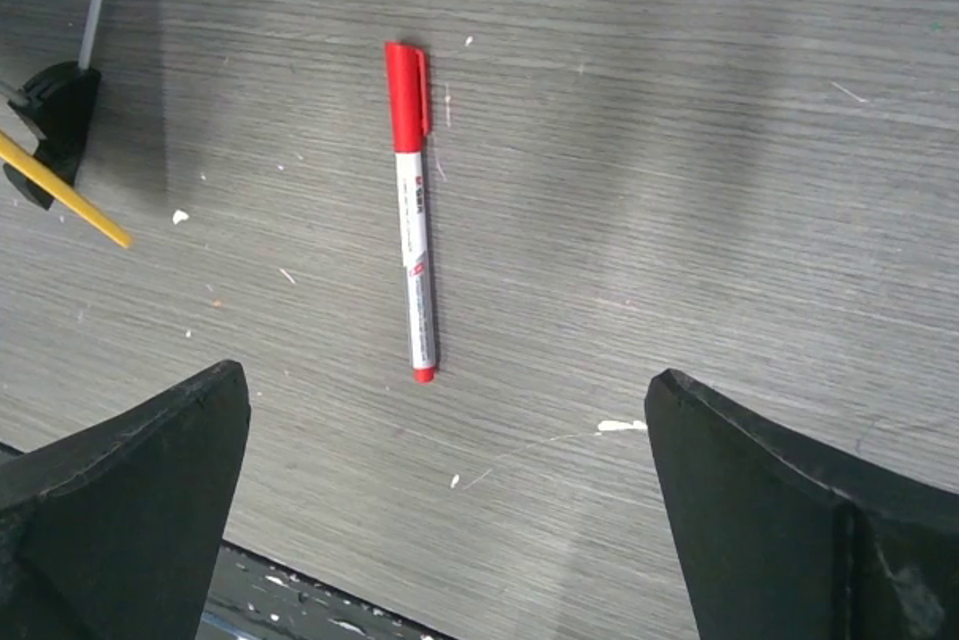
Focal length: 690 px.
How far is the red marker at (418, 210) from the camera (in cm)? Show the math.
Physical size ≈ 13.9 cm
Edges: (405, 43), (433, 379)
Size in the image = sqrt((433 - 405)^2 + (379 - 43)^2) = 337 px
Depth = focal length * physical size / size in the image = 690 * 13.9 / 337 = 28.5 cm
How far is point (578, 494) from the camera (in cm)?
30.1
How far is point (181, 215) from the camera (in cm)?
33.5
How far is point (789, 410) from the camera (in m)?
0.256
